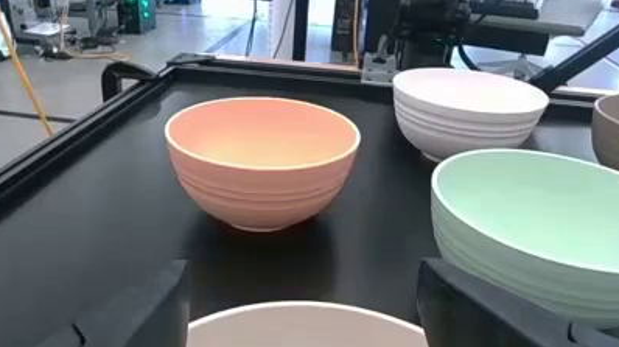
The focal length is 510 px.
- Would a 30 cm slot accommodate the coral-pink bowl at (262, 148) widthwise?
(A) Yes
(B) No
- A
- What is the depth value of the coral-pink bowl at (262, 148)?
(A) 199.2 cm
(B) 94.5 cm
(C) 44.9 cm
- C
- How far is the mint-green bowl at (556, 226) to the coral-pink bowl at (262, 148)?
(A) 47.1 cm
(B) 23.7 cm
- B
- Quick one: depth of the mint-green bowl at (556, 226)?
(A) 84.4 cm
(B) 131.0 cm
(C) 54.4 cm
(D) 35.1 cm
- D
